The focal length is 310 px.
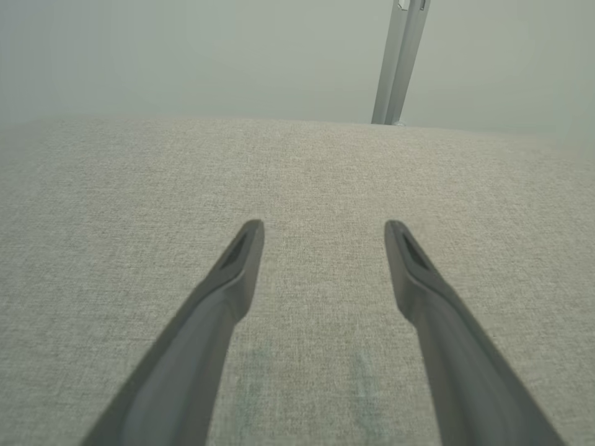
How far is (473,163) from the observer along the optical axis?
11.32 inches

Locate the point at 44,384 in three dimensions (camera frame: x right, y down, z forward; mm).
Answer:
(-112, 72, 136)

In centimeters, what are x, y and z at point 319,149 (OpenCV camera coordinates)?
(2.3, -7.4, 29.7)

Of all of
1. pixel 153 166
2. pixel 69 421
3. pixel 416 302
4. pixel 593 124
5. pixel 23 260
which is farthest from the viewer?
pixel 593 124

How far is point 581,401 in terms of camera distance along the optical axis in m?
0.13

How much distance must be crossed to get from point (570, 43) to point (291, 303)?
2.678 ft

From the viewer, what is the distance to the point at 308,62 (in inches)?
23.16

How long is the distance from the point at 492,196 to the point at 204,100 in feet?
1.91

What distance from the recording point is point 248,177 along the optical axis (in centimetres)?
25.2

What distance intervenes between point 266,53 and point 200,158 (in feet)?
1.34

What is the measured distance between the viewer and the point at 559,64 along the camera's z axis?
58.7cm

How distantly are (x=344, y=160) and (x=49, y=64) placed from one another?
659 mm

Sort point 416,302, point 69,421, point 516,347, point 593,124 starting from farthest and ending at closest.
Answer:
point 593,124 → point 516,347 → point 69,421 → point 416,302

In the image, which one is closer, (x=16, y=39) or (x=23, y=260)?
(x=23, y=260)

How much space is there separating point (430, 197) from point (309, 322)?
0.485 feet

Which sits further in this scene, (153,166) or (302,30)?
(302,30)

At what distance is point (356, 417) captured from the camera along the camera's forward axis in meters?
0.13

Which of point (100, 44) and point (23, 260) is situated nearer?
point (23, 260)

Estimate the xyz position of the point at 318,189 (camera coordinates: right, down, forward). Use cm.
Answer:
(1.7, -2.8, 24.2)

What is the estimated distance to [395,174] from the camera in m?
0.26

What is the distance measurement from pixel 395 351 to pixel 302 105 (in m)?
0.59

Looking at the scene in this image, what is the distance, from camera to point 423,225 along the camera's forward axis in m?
0.21

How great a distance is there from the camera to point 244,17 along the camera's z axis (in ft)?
1.76
